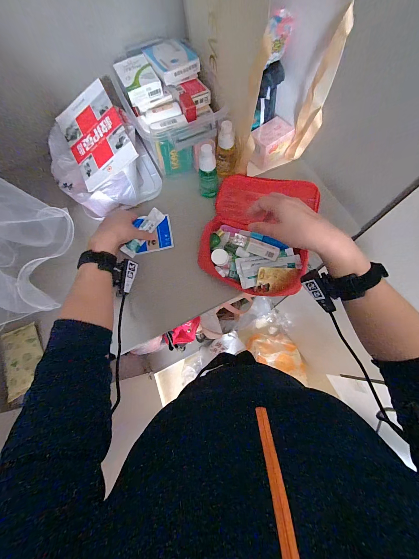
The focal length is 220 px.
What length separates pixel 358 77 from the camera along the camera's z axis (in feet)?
1.35

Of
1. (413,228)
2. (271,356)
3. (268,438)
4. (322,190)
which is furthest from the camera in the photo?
(271,356)

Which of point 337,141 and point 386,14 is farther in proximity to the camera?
point 337,141

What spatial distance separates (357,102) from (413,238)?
11.30 inches

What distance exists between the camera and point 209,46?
453 millimetres

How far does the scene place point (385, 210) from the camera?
462 mm

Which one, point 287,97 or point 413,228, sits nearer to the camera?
point 413,228

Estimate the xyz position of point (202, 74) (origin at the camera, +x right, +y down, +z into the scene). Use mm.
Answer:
(-16, -467, 512)

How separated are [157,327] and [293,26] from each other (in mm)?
682

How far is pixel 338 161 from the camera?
1.711 feet

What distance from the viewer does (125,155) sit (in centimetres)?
47.0

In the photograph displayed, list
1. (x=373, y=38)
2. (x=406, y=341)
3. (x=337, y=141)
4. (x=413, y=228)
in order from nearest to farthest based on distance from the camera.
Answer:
(x=406, y=341)
(x=373, y=38)
(x=413, y=228)
(x=337, y=141)

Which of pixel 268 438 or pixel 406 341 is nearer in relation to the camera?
pixel 268 438

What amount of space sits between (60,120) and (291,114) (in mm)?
549

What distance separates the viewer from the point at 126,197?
1.682 feet

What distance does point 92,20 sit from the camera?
0.50 meters

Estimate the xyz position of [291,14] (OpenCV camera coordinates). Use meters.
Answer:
(0.158, -0.511, 0.433)

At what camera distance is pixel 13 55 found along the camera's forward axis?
0.45 m

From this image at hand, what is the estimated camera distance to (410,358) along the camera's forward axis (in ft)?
1.03

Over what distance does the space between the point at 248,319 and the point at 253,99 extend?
1276 millimetres

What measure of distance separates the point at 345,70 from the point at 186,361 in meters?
1.47

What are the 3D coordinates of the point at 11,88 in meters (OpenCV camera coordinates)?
(-0.400, -0.385, 0.454)

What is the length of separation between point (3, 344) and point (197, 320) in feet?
2.92
